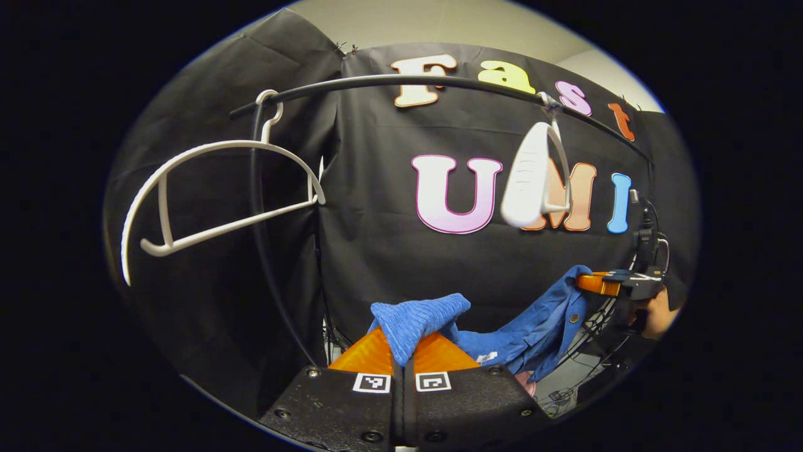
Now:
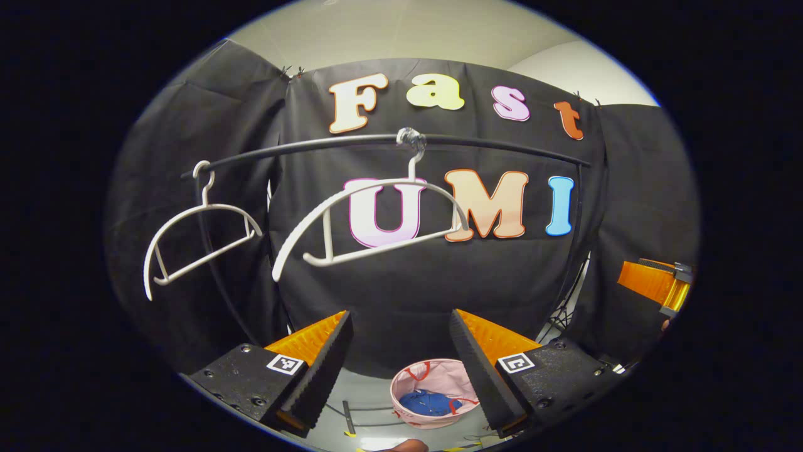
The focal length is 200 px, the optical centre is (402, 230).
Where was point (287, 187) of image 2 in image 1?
[345, 159]
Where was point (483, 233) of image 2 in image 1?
[554, 224]
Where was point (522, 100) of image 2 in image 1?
[582, 97]
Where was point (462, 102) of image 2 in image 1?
[533, 90]
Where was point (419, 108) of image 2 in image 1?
[491, 90]
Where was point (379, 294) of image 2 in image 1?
[440, 285]
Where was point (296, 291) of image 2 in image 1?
[342, 277]
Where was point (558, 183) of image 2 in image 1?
[619, 180]
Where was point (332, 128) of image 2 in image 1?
[398, 102]
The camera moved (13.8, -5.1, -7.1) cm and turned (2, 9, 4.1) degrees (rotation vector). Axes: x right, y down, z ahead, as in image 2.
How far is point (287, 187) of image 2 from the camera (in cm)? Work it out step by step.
Same point in image 1: (345, 159)
Lens distortion: too large to triangulate
Depth ~ 71.5 cm
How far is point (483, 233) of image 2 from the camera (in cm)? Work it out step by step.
Same point in image 1: (554, 224)
Lens distortion: too large to triangulate
Depth ~ 71.7 cm
